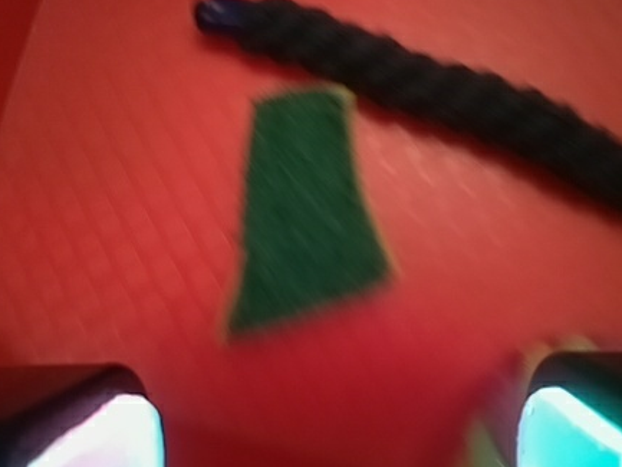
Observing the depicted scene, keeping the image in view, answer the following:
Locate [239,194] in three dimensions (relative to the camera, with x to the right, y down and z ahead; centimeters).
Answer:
(-2.1, -1.1, 14.0)

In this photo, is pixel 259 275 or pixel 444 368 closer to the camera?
pixel 259 275

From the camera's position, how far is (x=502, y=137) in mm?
128

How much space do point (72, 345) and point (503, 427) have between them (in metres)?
0.123

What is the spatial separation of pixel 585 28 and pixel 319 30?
0.083 meters

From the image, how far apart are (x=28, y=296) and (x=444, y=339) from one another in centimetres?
12.6

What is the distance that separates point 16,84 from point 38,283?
63mm

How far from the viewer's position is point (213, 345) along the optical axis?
0.457ft

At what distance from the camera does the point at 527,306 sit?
13.5 centimetres

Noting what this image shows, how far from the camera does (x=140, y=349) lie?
140 mm

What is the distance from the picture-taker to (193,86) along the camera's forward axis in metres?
0.142

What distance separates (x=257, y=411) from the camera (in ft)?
0.453

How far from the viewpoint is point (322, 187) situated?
112 mm

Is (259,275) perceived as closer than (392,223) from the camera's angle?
Yes

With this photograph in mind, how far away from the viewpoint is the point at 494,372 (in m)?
0.135

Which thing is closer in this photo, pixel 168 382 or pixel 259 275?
pixel 259 275

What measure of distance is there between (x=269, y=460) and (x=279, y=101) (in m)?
0.099

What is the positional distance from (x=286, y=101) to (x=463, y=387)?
0.307ft

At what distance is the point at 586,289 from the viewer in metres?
0.135

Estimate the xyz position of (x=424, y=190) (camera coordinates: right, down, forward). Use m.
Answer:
(0.033, -0.013, 0.138)

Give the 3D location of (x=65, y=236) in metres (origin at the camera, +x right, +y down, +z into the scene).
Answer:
(-0.074, 0.001, 0.143)
